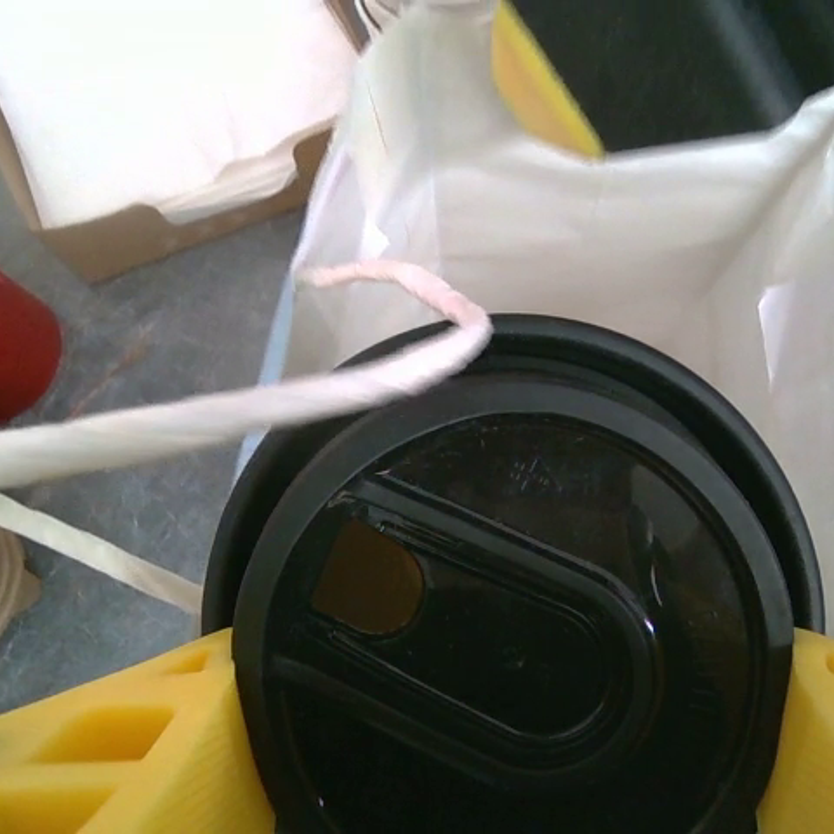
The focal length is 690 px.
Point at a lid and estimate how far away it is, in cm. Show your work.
Position in the image: (516, 612)
Edge pixels: (238, 602), (789, 602)
Size in pixels = 789 - 238 = 551 px
Actual size ≈ 6.4 cm
Depth = focal length * actual size / size in pixels = 690 * 6.4 / 551 = 8.0 cm
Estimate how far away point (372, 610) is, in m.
0.082
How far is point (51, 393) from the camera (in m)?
0.392
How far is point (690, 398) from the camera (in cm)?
8.7
